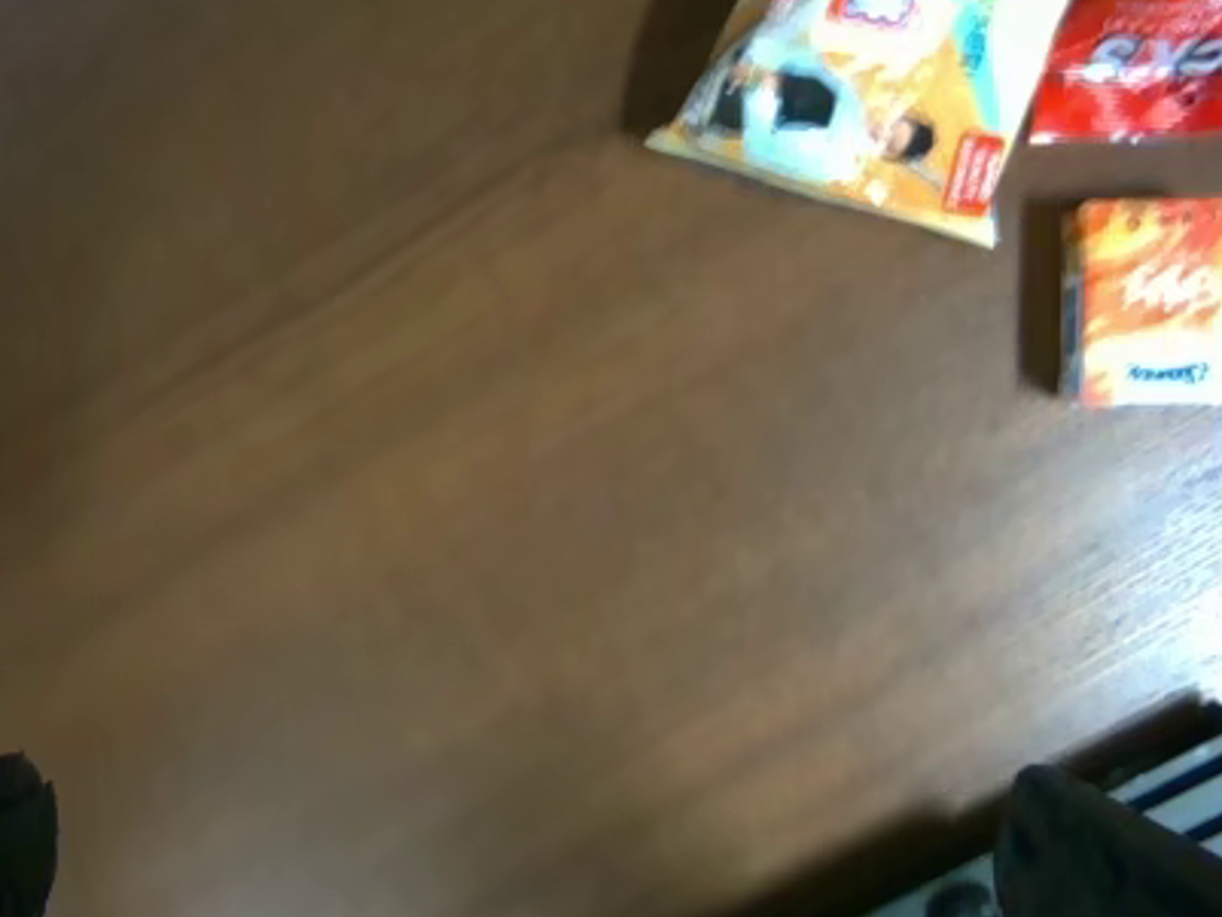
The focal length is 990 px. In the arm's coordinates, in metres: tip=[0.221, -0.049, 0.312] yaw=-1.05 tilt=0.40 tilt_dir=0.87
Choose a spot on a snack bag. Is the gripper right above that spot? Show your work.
Snack bag: pixel (857, 102)
Going straight down, the gripper lands at: (636, 496)
Error right in the picture: about 0.080 m
Error up in the picture: about 0.150 m
Picture right, in the arm's axes = (cos(yaw), sin(yaw)) = (cos(-1.05), sin(-1.05)) = (0.498, -0.867)
Picture up, in the arm's axes = (-sin(yaw), cos(yaw)) = (0.867, 0.498)
Move = error right * picture right + error up * picture up = 0.080 * (0.498, -0.867) + 0.150 * (0.867, 0.498) = (0.170, 0.005) m
New position = tip + move = (0.221, -0.049) + (0.170, 0.005) = (0.391, -0.044) m
Length of the move = sqrt(0.170^2 + 0.005^2) = 0.170 m
Lined up (within 0.02 m)? 0.170 >= 0.02, so no
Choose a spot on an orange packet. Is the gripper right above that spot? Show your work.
Orange packet: pixel (1150, 245)
Going straight down, the gripper lands at: (636, 496)
Error right in the picture: about 0.185 m
Error up in the picture: about 0.098 m
Picture right, in the arm's axes = (cos(yaw), sin(yaw)) = (cos(-1.05), sin(-1.05)) = (0.498, -0.867)
Picture up, in the arm's axes = (-sin(yaw), cos(yaw)) = (0.867, 0.498)
Move = error right * picture right + error up * picture up = 0.185 * (0.498, -0.867) + 0.098 * (0.867, 0.498) = (0.177, -0.112) m
New position = tip + move = (0.221, -0.049) + (0.177, -0.112) = (0.398, -0.161) m
Length of the move = sqrt(0.177^2 + (-0.112)^2) = 0.209 m
Lined up (within 0.02 m)? 0.209 >= 0.02, so no
